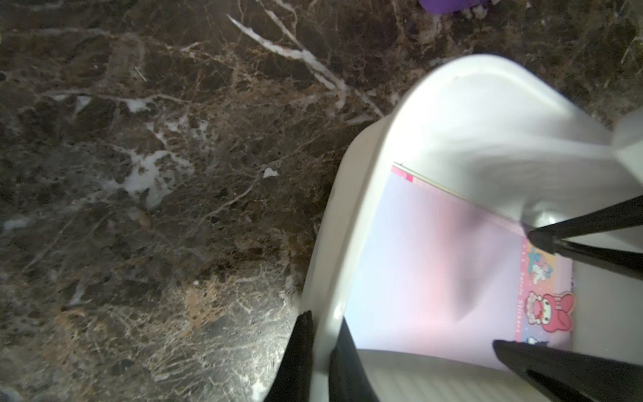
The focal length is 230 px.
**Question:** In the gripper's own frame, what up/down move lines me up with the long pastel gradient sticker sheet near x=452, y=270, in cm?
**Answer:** Down 2.0 cm

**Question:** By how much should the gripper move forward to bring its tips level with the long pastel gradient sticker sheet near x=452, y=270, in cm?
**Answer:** About 4.9 cm

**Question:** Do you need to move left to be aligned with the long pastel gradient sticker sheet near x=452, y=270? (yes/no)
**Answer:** No

